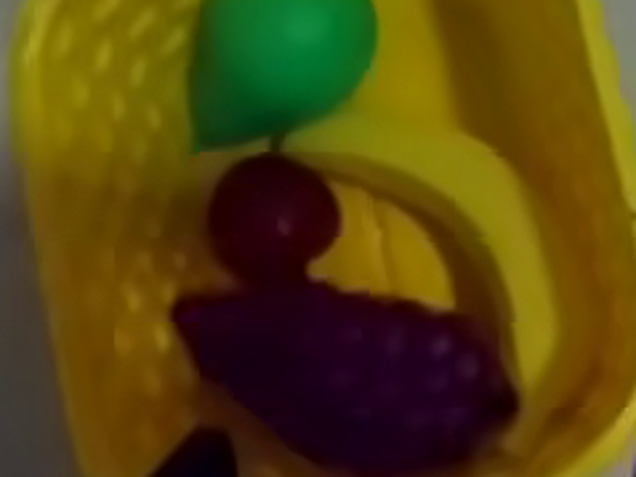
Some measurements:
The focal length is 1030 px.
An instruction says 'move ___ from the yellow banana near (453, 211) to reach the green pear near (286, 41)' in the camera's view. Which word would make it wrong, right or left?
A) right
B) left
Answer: A
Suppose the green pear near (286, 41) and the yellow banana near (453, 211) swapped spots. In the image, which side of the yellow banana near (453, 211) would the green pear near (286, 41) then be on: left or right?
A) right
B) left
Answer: A
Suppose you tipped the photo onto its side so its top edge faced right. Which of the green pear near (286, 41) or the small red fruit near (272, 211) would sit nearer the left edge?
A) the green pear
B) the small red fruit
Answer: B
